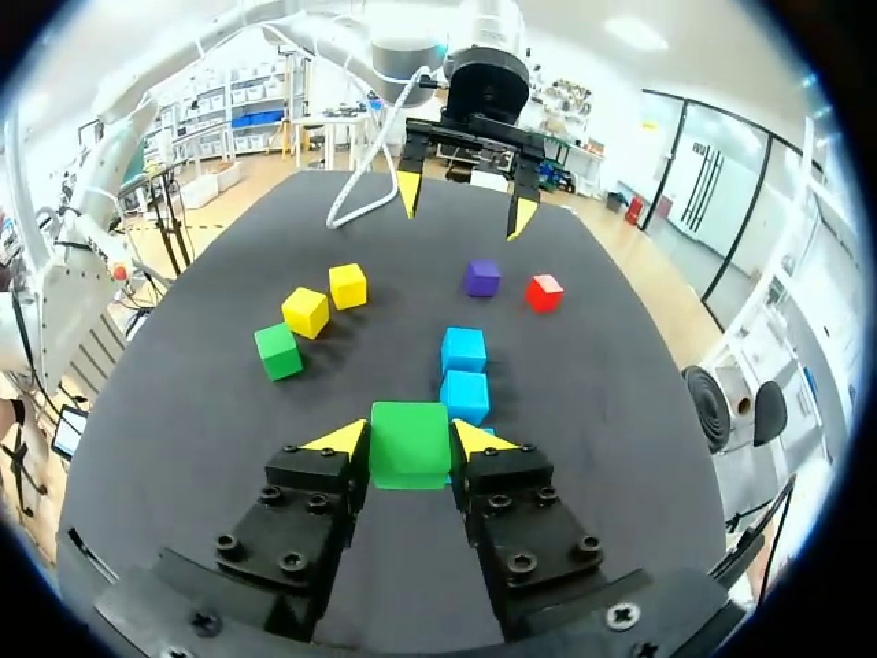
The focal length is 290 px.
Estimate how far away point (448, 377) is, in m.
0.202
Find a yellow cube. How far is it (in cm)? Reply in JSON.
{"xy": [348, 287], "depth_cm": 26.4}
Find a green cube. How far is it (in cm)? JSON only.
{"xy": [276, 343], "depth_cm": 20.1}
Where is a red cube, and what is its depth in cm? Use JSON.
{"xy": [543, 291], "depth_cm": 30.0}
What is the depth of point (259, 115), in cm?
306.2
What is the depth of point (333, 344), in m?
0.246
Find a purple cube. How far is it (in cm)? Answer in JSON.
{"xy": [483, 273], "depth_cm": 30.1}
